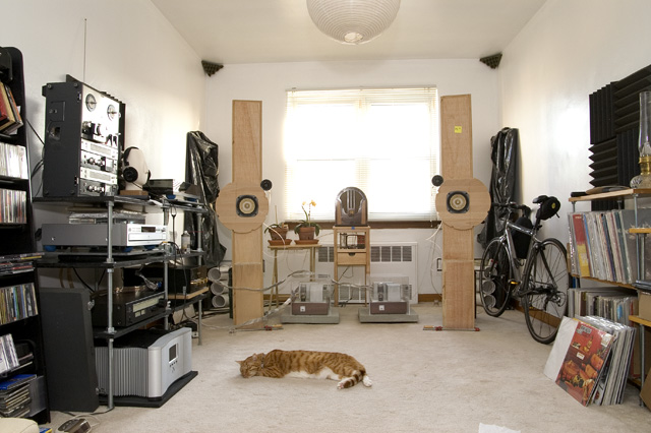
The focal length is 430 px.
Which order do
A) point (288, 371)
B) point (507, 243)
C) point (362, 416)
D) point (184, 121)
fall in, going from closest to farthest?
1. point (362, 416)
2. point (288, 371)
3. point (507, 243)
4. point (184, 121)

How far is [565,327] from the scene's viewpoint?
2461mm

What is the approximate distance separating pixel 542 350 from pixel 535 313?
947 mm

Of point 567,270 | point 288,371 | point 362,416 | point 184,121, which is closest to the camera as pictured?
point 362,416

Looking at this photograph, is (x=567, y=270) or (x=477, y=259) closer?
(x=567, y=270)

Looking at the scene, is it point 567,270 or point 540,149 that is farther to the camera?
point 540,149

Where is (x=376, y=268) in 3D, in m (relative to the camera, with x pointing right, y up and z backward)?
(0.61, -0.62, -5.16)

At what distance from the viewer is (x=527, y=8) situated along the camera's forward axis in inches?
160

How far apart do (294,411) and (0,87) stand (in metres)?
1.93

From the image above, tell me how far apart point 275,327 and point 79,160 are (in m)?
2.13

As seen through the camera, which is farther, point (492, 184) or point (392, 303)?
point (492, 184)

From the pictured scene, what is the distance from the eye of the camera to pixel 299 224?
16.8 ft

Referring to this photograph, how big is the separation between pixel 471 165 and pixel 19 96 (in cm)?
325

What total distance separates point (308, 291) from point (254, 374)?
156 centimetres

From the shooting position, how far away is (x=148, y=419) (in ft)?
6.53

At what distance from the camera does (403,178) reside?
5281 mm

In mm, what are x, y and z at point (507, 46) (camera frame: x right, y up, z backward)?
(2067, 1939, -4938)

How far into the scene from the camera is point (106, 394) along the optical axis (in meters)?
2.16

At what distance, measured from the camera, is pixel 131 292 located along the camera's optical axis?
8.36 ft

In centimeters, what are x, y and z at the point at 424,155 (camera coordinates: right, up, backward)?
(121, 75, -528)

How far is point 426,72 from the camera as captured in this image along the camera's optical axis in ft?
17.4

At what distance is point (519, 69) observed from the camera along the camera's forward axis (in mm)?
4633

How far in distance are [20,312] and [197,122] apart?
354 cm
